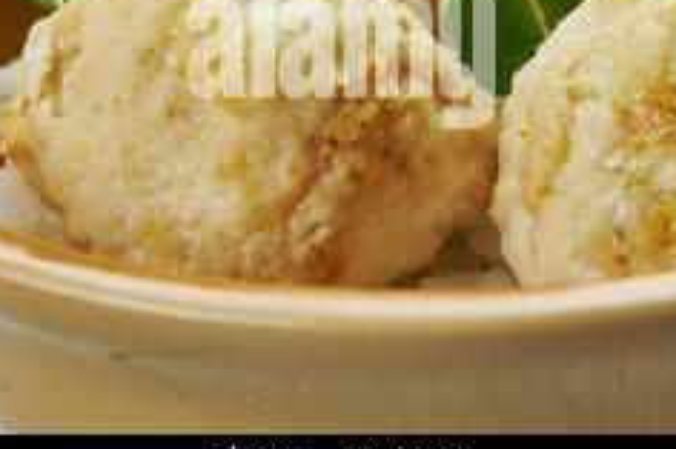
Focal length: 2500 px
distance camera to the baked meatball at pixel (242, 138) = 9.5 inches
